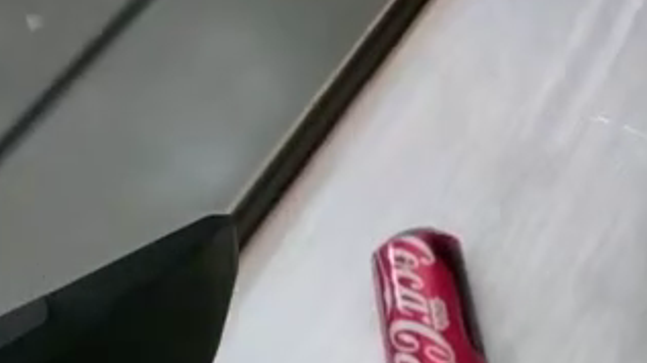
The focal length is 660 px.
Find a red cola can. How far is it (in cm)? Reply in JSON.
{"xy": [435, 361], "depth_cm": 40.2}
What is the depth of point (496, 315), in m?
0.476
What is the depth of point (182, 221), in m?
1.539
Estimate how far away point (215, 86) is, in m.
1.735
